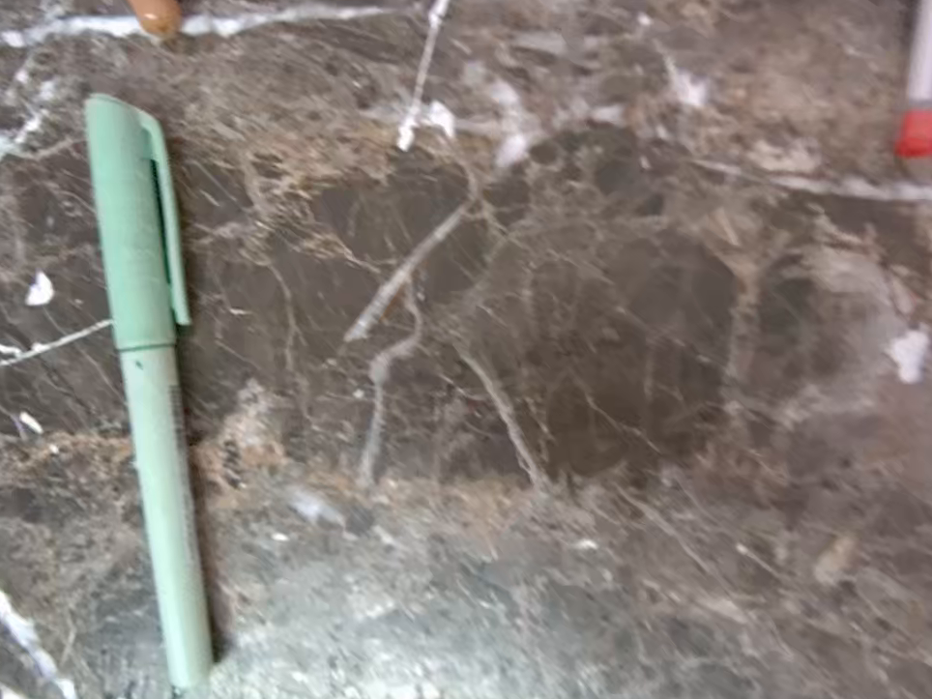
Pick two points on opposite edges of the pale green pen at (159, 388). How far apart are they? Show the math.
Actual size ~ 13.5 cm
Edges: (122, 103), (199, 682)
Apparent size = sqrt((199 - 122)**2 + (682 - 103)**2) = 584 px
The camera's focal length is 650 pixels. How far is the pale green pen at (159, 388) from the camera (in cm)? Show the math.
Distance from the camera = focal length * actual size / apparent size = 650 * 13.5 / 584 = 15.0 cm
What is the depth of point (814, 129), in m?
0.152
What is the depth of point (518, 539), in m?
0.161
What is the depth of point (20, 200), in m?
0.172
